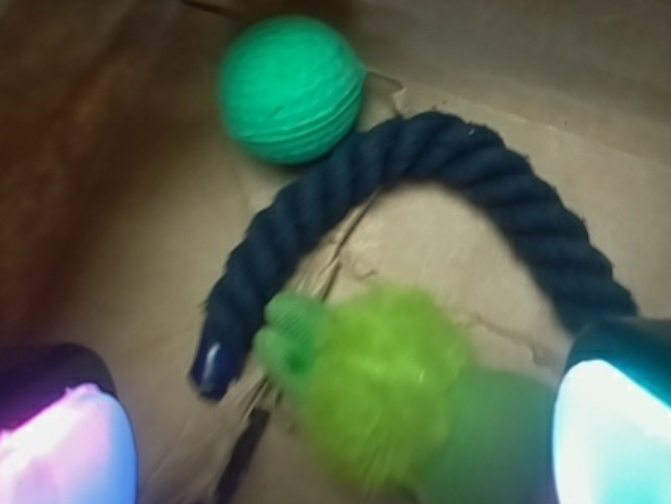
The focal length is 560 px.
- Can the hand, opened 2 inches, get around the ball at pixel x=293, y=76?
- Yep.
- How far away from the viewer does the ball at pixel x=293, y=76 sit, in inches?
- Approximately 5.6 inches.
